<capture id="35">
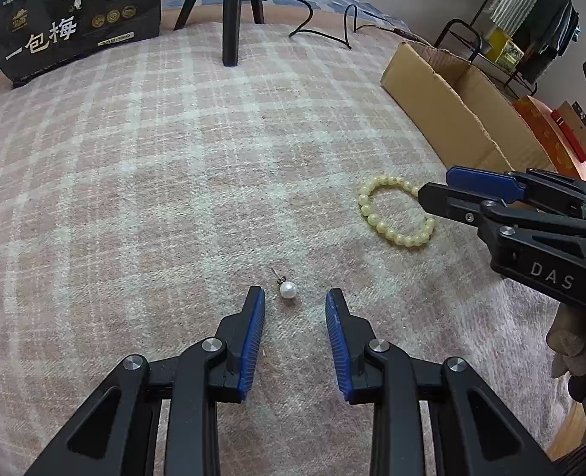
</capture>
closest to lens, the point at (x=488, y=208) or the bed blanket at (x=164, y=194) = The point at (x=488, y=208).
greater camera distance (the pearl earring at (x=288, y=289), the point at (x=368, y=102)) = The point at (x=368, y=102).
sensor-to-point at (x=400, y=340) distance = 13.7 cm.
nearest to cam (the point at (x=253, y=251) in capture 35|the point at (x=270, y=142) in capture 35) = The point at (x=253, y=251) in capture 35.
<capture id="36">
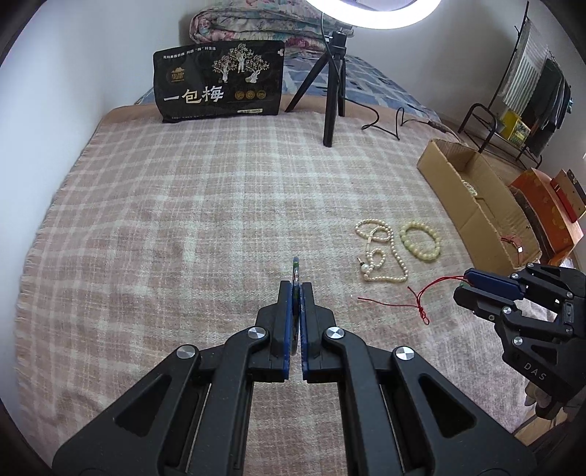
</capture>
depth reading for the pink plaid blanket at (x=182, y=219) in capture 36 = 22.7 cm.
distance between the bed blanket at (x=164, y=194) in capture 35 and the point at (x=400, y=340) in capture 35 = 16.2 cm.
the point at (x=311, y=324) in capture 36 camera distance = 8.5 cm.
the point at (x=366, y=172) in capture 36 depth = 31.6 cm.
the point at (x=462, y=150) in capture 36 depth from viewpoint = 33.8 cm.
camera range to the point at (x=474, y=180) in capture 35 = 14.1 cm.
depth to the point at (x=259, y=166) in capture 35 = 16.3 cm.
